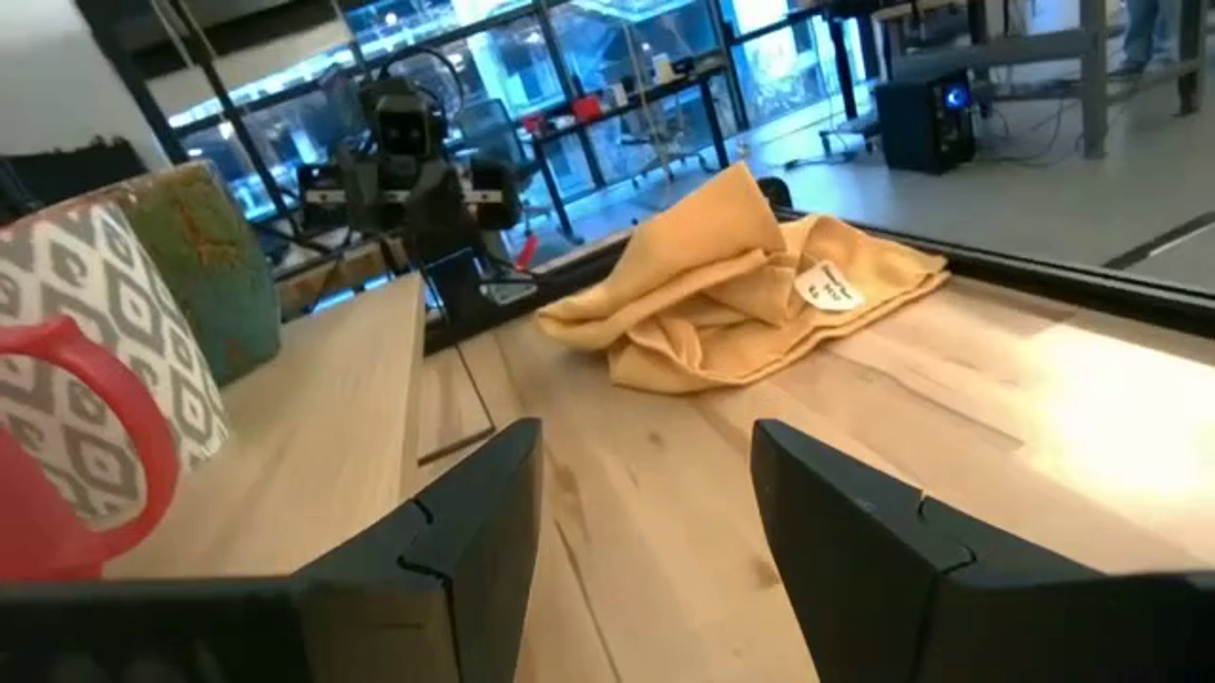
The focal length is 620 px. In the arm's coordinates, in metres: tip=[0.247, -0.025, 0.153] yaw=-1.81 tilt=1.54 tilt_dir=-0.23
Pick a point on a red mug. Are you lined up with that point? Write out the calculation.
Red mug: pixel (52, 551)
Going straight down, the gripper lands: below the picture
Gap right in the picture ≈ -0.146 m
Gap up in the picture ≈ 0.019 m
Picture right, in the arm's axes = (cos(yaw), sin(yaw)) = (cos(-1.81), sin(-1.81)) = (-0.237, -0.972)
Picture up, in the arm's axes = (-sin(yaw), cos(yaw)) = (0.972, -0.237)
Move = gap right × picture right + gap up × picture up = -0.146 × (-0.237, -0.972) + 0.019 × (0.972, -0.237) = (0.053, 0.137) m
Goal = tip + move = (0.247, -0.025) + (0.053, 0.137) = (0.300, 0.112) m
Distance to move = √(0.053² + 0.137²) = 0.147 m
Lined up (within 0.02 m)? 0.147 ≥ 0.02, so no
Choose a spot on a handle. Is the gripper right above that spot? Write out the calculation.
Handle: pixel (52, 342)
Going straight down, the gripper lands: below the picture
Gap right in the picture ≈ -0.125 m
Gap up in the picture ≈ 0.033 m
Picture right, in the arm's axes = (cos(yaw), sin(yaw)) = (cos(-1.81), sin(-1.81)) = (-0.237, -0.972)
Picture up, in the arm's axes = (-sin(yaw), cos(yaw)) = (0.972, -0.237)
Move = gap right × picture right + gap up × picture up = -0.125 × (-0.237, -0.972) + 0.033 × (0.972, -0.237) = (0.062, 0.114) m
Goal = tip + move = (0.247, -0.025) + (0.062, 0.114) = (0.309, 0.089) m
Distance to move = √(0.062² + 0.114²) = 0.130 m
Lined up (within 0.02 m)? 0.130 ≥ 0.02, so no
